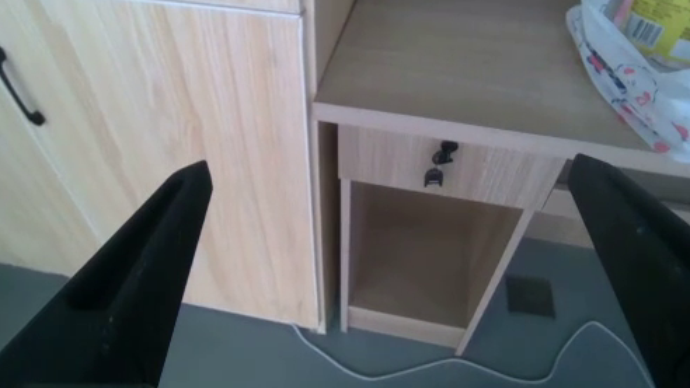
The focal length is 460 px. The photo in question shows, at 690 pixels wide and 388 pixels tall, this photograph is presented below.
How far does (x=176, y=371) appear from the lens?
1.01m

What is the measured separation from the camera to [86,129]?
0.67 m

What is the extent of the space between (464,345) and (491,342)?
0.11 m

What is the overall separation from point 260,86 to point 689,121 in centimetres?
46.0

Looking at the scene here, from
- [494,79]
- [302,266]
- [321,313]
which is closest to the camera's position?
[494,79]

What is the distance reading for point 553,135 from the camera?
0.53 metres

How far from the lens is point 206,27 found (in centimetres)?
50.6

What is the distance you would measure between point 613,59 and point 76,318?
609 mm

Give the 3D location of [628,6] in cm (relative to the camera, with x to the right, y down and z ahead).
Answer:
(38.5, -25.5, 62.2)

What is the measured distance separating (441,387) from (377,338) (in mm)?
172

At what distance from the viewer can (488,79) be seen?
598 millimetres

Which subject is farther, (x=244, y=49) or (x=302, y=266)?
(x=302, y=266)

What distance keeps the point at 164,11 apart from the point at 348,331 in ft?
2.65

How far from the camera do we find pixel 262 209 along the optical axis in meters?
0.73

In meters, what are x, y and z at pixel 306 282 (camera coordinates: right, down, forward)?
(-0.074, 0.170, 0.872)

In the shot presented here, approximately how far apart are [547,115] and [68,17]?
57.9 centimetres

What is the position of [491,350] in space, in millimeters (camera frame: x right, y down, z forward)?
(337, 363, 1056)

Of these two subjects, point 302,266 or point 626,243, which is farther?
point 302,266

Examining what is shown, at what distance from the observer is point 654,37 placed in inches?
24.10

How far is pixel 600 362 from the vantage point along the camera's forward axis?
1.05 metres

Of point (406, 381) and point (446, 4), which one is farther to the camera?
point (406, 381)

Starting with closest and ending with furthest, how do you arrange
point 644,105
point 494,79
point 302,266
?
point 644,105 → point 494,79 → point 302,266

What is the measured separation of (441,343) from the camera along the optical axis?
104.4 centimetres
